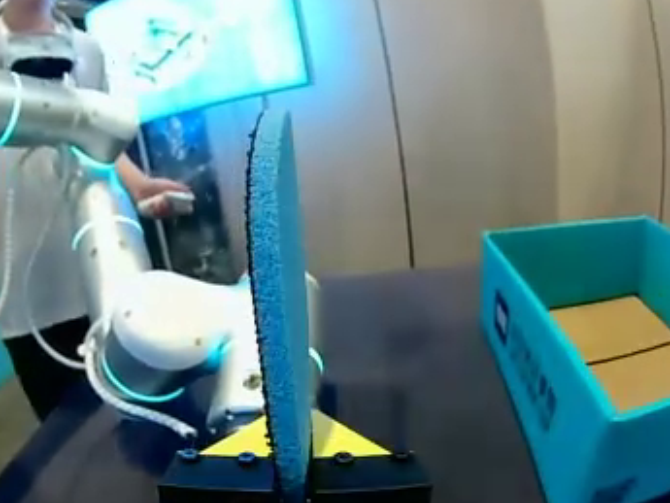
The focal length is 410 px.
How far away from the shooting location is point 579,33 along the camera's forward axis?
3.931ft

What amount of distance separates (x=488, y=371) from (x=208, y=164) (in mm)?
1924

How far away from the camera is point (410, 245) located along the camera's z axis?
1.909m

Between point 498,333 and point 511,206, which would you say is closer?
point 498,333

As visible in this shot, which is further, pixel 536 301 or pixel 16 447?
pixel 16 447

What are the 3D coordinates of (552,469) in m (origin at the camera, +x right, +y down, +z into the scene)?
(0.197, 0.188, 0.287)

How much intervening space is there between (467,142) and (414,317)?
1153 millimetres

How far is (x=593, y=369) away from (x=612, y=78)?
1.451 m

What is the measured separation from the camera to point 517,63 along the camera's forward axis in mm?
1308

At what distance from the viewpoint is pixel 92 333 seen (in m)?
0.395

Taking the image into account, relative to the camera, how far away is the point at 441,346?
550 millimetres

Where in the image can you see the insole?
(274, 253)

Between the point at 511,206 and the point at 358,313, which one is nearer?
the point at 358,313

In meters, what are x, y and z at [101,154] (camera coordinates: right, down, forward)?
(-0.345, -0.149, 0.530)

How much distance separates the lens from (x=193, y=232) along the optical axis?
2.146 metres

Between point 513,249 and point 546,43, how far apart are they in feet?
3.700

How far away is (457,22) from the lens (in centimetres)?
137.9

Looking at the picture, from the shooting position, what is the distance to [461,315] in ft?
2.027
